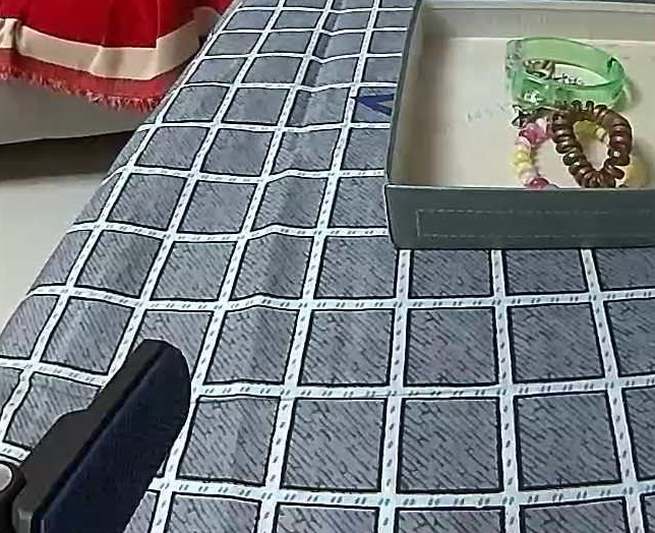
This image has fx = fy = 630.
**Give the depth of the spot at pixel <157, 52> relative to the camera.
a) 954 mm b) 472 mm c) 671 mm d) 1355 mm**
a

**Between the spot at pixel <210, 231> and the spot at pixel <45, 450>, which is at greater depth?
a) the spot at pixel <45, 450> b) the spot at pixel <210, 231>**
b

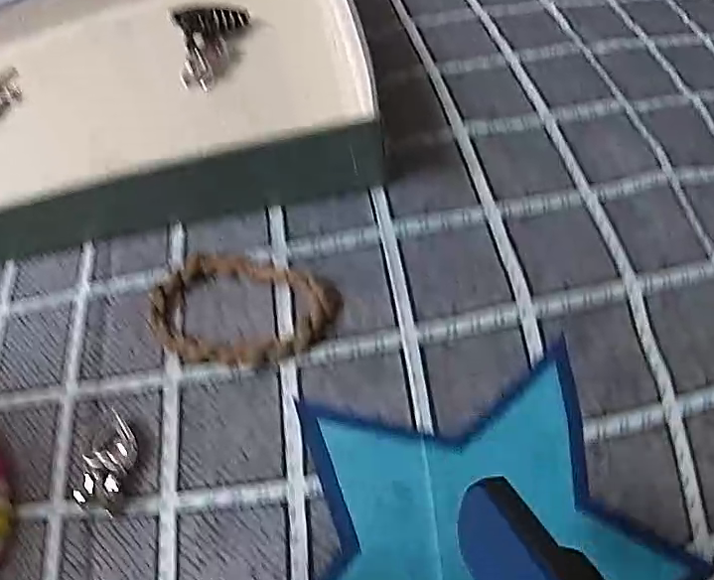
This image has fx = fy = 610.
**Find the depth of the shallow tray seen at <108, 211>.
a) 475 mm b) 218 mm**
b

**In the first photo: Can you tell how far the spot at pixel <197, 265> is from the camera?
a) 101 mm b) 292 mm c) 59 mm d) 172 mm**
b

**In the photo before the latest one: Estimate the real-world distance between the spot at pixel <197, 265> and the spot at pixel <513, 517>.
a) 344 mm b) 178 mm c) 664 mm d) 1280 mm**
b

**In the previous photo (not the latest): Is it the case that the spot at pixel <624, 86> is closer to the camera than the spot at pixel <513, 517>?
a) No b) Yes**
a

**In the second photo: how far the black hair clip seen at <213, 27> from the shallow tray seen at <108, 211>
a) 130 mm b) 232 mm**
a

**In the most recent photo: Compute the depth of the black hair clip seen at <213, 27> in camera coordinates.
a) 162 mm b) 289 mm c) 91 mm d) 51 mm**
b

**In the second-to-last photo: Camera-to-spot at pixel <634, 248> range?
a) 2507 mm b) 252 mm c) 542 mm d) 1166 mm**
b

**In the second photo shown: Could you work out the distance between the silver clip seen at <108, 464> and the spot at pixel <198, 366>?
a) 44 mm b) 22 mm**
a

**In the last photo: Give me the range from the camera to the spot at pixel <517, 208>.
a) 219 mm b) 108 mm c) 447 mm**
a

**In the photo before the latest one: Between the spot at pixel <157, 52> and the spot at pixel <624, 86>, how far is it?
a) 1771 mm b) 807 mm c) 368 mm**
b

